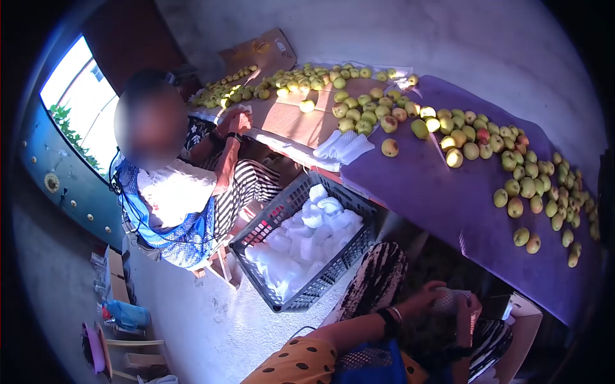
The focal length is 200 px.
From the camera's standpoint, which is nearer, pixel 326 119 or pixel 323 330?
pixel 323 330

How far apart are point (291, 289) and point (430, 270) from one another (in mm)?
527

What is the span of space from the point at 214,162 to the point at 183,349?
1.129 metres

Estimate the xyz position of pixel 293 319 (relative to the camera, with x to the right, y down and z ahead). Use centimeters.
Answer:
(-9.3, 55.3, 77.8)

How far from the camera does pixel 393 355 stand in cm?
19.7

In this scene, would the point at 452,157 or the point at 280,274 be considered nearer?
the point at 452,157

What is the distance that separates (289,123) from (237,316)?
97.9cm

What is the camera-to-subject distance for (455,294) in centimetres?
35.0

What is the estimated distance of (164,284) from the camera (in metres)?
1.032

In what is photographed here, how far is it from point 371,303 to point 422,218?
249mm

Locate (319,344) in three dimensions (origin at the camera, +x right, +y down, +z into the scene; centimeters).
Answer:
(0.9, 23.5, 25.3)

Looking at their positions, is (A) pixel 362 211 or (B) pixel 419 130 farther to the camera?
(A) pixel 362 211

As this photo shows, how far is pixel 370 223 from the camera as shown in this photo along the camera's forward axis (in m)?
0.694

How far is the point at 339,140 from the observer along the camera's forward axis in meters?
0.615

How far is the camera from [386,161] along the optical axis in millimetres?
567

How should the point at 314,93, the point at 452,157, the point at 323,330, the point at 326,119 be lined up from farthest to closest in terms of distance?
the point at 314,93
the point at 326,119
the point at 452,157
the point at 323,330

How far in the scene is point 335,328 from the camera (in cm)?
30.8

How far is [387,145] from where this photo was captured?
0.536 metres

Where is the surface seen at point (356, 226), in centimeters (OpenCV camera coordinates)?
(16.5, 10.8, 74.7)

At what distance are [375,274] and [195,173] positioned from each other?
1.835 feet

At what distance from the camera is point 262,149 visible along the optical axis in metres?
1.169

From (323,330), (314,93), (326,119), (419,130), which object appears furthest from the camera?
(314,93)

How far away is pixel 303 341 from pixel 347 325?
0.099 metres
